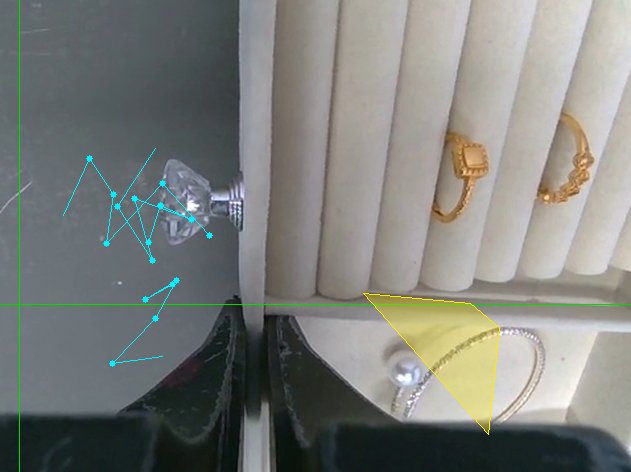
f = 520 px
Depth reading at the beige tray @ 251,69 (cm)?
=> I'd estimate 11.3 centimetres.
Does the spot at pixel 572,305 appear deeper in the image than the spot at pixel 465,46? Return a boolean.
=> true
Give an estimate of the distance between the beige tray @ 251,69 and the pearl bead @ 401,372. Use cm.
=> About 13.8 centimetres apart.
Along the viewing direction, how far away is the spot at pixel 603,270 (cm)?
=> Depth: 19.1 centimetres.
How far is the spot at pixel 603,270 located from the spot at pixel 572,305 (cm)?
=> About 1.7 centimetres apart.
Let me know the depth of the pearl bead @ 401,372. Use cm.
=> I'd estimate 20.5 centimetres.
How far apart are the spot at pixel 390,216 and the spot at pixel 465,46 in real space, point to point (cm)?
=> Estimated: 5.5 centimetres.
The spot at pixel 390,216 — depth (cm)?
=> It's roughly 16.9 centimetres from the lens.
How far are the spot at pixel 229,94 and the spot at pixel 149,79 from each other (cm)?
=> Approximately 2.7 centimetres.
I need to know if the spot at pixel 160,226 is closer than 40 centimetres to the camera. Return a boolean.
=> true
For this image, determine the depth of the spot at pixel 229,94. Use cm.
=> It's roughly 17.6 centimetres from the lens.
